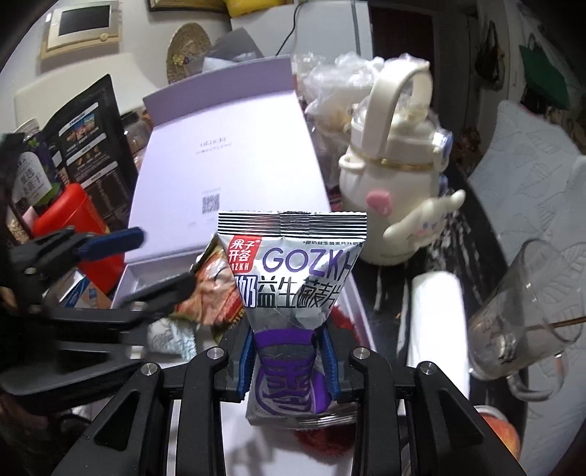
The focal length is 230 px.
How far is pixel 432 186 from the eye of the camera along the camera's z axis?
149mm

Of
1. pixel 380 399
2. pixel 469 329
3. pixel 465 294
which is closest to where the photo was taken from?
pixel 380 399

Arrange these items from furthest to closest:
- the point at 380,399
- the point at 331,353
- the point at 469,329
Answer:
the point at 469,329 > the point at 331,353 > the point at 380,399

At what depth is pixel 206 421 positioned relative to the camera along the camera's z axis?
44 millimetres

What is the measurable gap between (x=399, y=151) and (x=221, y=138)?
19.9 cm

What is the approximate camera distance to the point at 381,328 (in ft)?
0.60

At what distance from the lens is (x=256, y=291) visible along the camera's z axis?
79mm

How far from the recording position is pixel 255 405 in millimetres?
85

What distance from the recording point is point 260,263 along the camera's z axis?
3.24 inches

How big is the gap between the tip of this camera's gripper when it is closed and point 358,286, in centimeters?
11.1

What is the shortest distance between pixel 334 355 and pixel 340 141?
27.0 cm

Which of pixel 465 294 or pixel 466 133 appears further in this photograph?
pixel 466 133

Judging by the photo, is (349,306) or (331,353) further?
(349,306)

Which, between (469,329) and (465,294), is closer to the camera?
(469,329)

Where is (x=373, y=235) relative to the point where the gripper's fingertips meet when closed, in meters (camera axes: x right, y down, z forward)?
(0.072, -0.049, 0.055)

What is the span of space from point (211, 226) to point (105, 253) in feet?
0.34

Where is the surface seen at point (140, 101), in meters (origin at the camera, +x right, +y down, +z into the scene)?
(-0.315, -0.316, 0.326)

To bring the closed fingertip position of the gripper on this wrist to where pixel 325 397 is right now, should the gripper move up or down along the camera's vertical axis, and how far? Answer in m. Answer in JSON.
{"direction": "down", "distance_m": 0.027}

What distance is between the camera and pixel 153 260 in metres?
0.20

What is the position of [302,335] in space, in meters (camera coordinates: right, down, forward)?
(0.005, 0.031, 0.078)

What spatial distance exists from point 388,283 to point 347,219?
152 millimetres

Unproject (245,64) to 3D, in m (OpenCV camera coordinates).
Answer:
(-0.058, -0.249, 0.223)

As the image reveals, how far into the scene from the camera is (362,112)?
0.499 ft

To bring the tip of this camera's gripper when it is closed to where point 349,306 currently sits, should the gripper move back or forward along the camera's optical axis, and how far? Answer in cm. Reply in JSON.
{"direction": "forward", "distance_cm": 3.4}

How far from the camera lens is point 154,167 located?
0.773 feet

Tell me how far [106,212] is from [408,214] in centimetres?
38.8

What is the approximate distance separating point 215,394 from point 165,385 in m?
0.02
